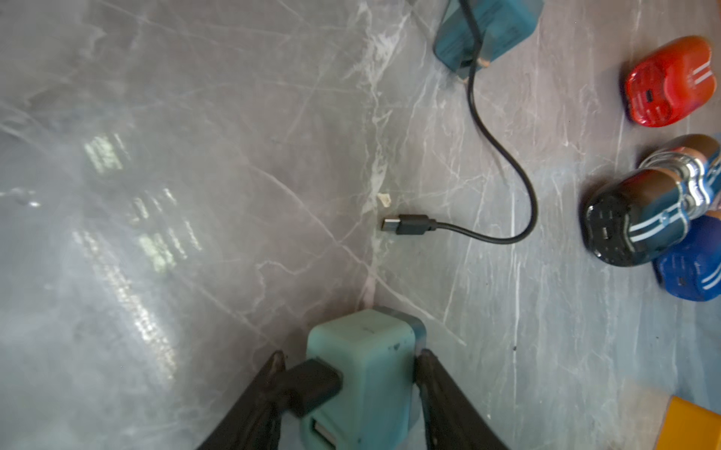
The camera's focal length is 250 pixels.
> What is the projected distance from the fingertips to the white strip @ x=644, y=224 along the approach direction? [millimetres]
80 mm
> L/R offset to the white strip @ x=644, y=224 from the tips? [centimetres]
right 18.2 cm
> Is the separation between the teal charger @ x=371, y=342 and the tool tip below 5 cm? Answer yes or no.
yes
